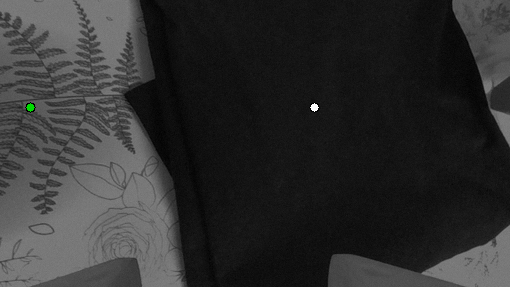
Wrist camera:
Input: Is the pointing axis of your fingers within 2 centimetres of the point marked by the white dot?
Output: No.
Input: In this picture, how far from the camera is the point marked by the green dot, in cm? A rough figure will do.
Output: Around 15 centimetres.
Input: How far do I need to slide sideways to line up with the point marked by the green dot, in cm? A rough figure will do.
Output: Left: 9 centimetres.
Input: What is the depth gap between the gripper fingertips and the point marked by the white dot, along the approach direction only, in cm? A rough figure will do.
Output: Around 13 centimetres.
